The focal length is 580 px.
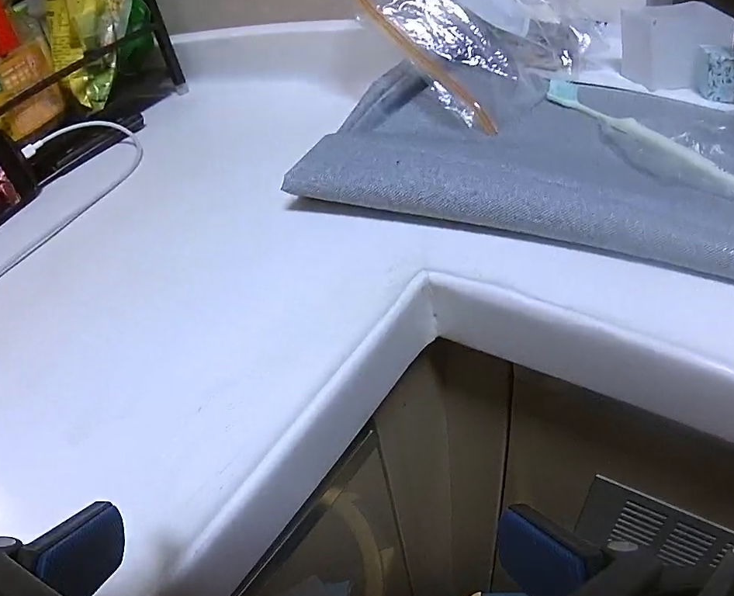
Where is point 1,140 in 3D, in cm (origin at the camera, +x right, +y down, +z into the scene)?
(-32.6, -15.5, 44.1)

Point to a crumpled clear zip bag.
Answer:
(448, 14)

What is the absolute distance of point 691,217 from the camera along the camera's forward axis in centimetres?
25.1

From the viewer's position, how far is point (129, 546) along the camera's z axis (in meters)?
0.190

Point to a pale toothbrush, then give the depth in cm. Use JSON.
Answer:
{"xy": [673, 150], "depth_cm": 31.8}

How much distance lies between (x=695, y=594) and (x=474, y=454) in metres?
0.325

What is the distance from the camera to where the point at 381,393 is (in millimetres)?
269

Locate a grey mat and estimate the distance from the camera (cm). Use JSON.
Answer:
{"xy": [604, 192], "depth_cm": 26.9}

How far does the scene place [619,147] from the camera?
328mm

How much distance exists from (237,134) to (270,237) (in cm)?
17.4

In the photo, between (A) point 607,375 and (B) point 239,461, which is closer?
(B) point 239,461

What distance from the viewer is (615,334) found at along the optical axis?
0.235 m

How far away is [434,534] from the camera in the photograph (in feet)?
1.488

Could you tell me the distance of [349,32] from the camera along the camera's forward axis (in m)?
0.471

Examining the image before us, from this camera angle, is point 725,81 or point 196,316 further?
point 725,81

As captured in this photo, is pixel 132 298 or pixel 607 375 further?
pixel 132 298

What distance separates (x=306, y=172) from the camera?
32.8 centimetres

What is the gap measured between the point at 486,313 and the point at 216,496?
14.8cm

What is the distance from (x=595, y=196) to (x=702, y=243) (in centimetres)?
5.8

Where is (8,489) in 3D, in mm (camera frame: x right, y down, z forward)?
(-164, 84, 219)

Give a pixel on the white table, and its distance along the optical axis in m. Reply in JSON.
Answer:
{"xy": [146, 332], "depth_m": 0.286}
